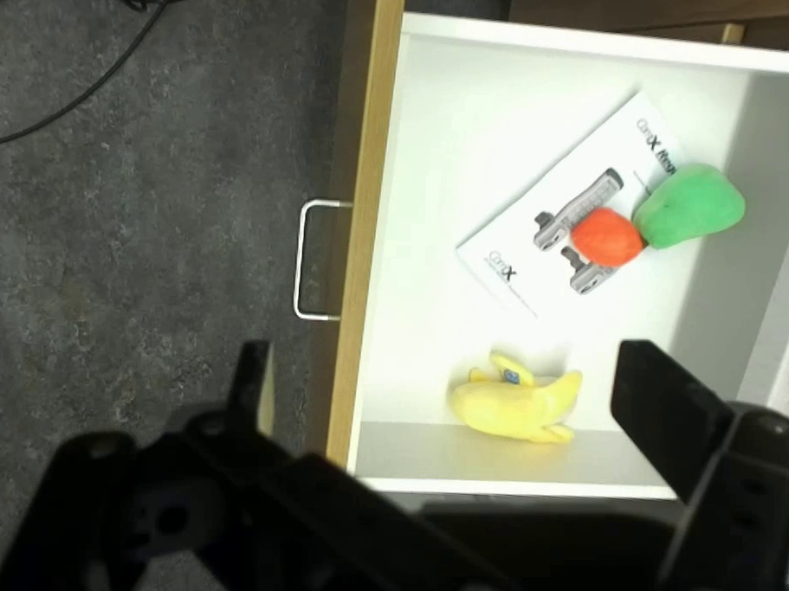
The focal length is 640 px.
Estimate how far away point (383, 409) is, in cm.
63.1
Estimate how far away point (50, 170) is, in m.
1.228
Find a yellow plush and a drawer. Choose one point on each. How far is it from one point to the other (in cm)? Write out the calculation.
Yellow plush: pixel (514, 404), depth ≈ 58.7 cm
Drawer: pixel (444, 124), depth ≈ 54.4 cm
Difference across the image ≈ 25.9 cm
Depth difference = 58.7 - 54.4 = 4.3 cm
Straight-line distance = sqrt(difference across the image^2 + depth difference^2) = sqrt(25.9^2 + 4.3^2) = 26.3 cm
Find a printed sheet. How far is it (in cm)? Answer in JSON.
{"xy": [540, 245], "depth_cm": 58.6}
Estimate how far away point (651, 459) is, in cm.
14.3
